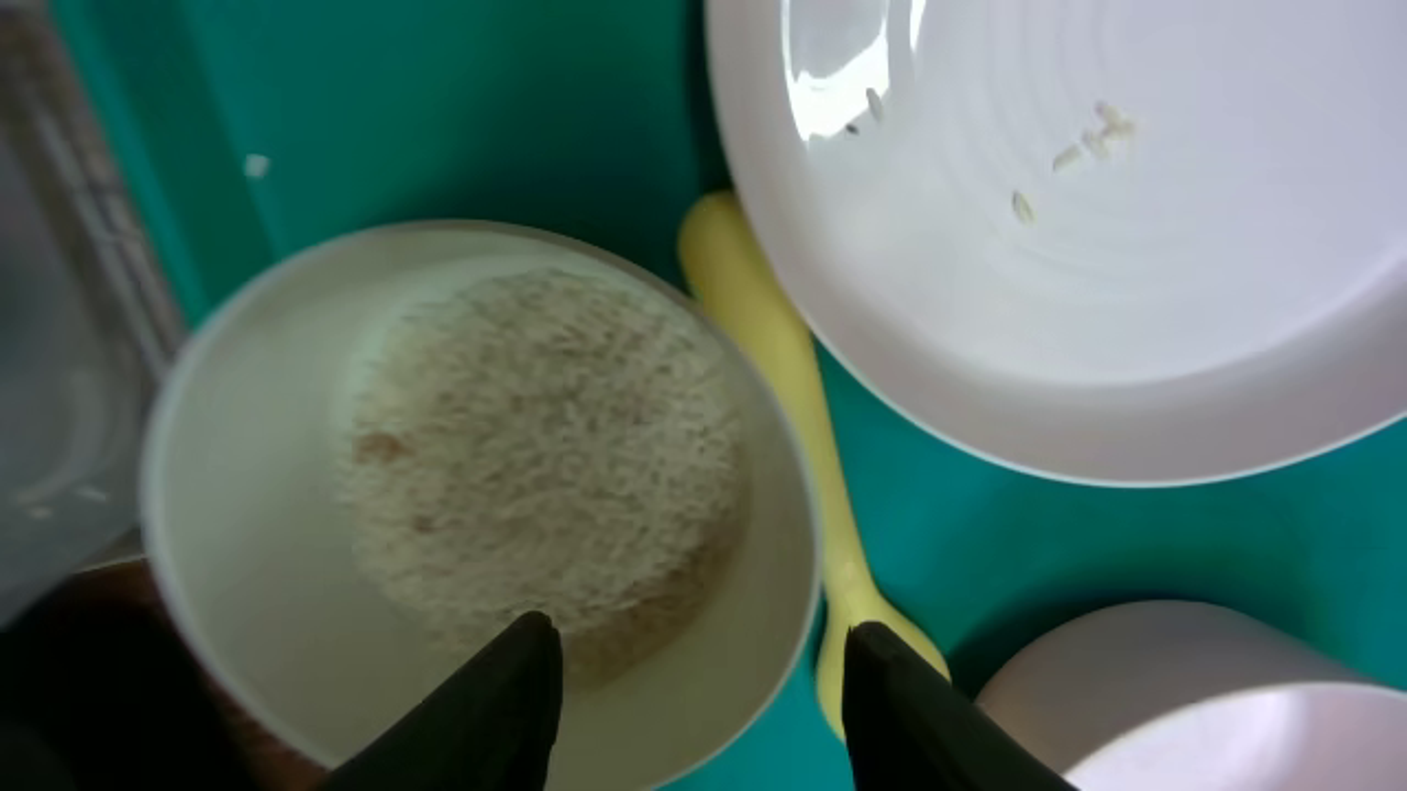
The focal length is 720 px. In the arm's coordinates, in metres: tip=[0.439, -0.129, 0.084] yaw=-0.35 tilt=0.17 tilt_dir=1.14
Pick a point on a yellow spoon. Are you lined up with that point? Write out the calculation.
Yellow spoon: at (774, 350)
Spot straight below the gripper: (696, 470)
Gap right in the image ≈ 0.017 m
Gap up in the image ≈ 0.025 m
Image right, in the arm's axes = (cos(yaw), sin(yaw)) = (cos(-0.35), sin(-0.35)) = (0.939, -0.343)
Image up, in the arm's axes = (-sin(yaw), cos(yaw)) = (0.343, 0.939)
Move = gap right * image right + gap up * image up = 0.017 * (0.939, -0.343) + 0.025 * (0.343, 0.939) = (0.025, 0.018) m
Target = tip + move = (0.439, -0.129) + (0.025, 0.018) = (0.464, -0.111) m
Distance to move = sqrt(0.025^2 + 0.018^2) = 0.031 m
Lined up (within 0.02 m)? 0.031 >= 0.02, so no
